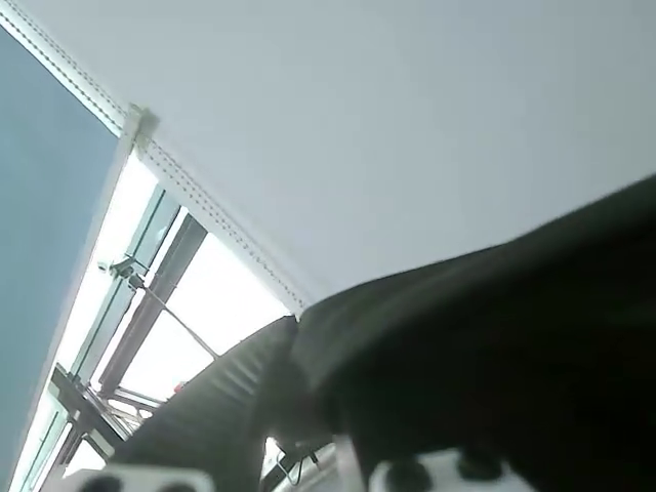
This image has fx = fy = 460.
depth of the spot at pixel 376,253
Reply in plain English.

Estimated at 0.650 meters.

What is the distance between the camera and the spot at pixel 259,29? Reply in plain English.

Approximately 0.631 meters.

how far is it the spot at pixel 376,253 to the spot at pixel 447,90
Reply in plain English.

Best guess: 0.231 meters.

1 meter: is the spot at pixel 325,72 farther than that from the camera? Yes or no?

no

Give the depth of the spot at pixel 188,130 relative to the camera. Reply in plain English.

Maybe 0.682 meters.

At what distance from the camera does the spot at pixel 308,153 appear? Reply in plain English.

0.648 meters, roughly.

